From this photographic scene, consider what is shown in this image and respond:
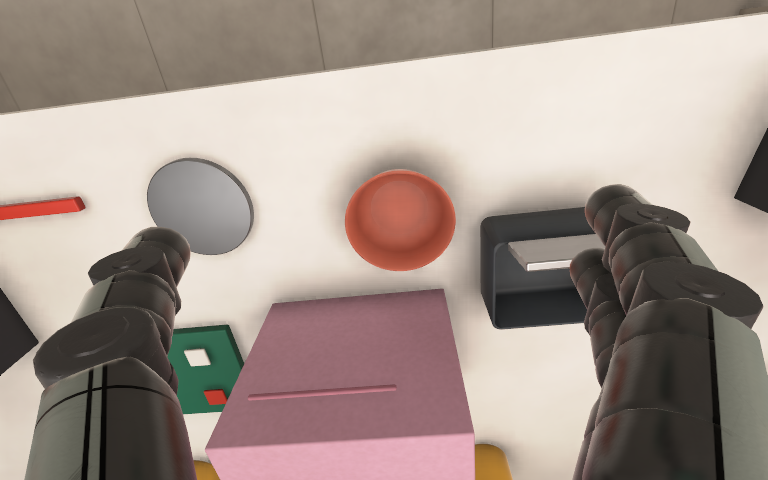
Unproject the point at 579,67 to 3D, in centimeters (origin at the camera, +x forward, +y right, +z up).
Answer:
(31.7, 16.6, 14.6)

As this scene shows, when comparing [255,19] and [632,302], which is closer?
[632,302]

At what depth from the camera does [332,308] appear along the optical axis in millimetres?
413

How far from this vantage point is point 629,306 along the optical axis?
0.261 feet

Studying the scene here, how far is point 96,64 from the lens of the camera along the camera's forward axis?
1021 mm

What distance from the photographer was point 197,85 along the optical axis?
1.041 meters

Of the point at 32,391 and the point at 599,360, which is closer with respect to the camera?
the point at 599,360

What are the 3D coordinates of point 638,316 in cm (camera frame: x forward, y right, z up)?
(6.5, 4.5, -1.3)

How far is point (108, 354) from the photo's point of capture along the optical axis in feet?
0.233

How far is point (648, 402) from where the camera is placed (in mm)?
48

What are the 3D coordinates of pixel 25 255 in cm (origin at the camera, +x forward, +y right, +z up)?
(41.4, -39.7, -1.7)

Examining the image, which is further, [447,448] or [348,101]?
[348,101]

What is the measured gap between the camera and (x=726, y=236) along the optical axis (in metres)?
0.387

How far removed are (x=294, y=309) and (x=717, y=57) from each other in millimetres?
456

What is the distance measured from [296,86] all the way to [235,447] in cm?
29.5

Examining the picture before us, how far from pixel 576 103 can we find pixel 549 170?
0.062 m

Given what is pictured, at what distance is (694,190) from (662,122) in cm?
8.3

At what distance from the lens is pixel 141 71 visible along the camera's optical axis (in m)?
1.027

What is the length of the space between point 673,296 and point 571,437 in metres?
0.588

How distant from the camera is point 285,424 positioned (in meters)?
0.289

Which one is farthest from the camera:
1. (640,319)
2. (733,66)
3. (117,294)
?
(733,66)

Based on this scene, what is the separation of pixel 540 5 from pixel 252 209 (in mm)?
949

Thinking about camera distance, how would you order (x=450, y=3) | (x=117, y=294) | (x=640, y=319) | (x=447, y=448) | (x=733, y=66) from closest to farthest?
1. (x=640, y=319)
2. (x=117, y=294)
3. (x=447, y=448)
4. (x=733, y=66)
5. (x=450, y=3)
